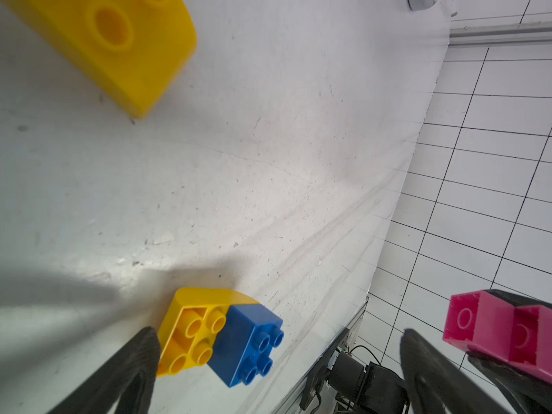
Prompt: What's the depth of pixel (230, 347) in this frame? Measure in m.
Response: Close to 0.124 m.

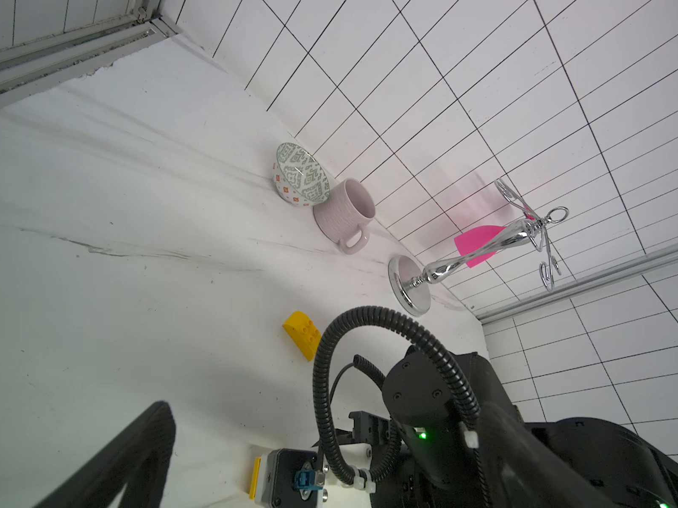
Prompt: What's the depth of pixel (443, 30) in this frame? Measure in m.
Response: Close to 0.515 m.

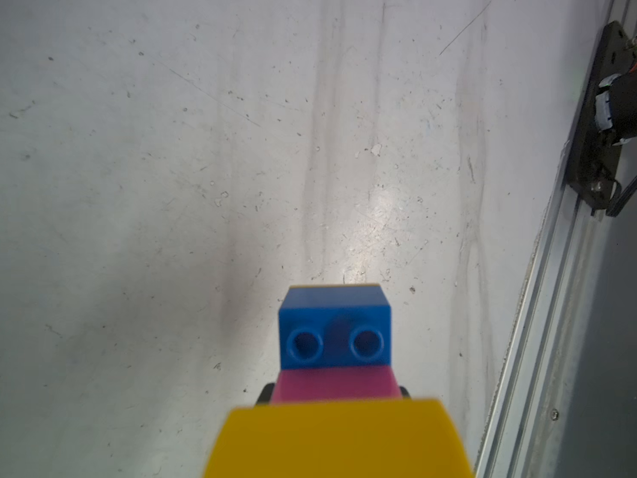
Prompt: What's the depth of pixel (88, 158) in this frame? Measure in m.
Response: Close to 0.137 m.

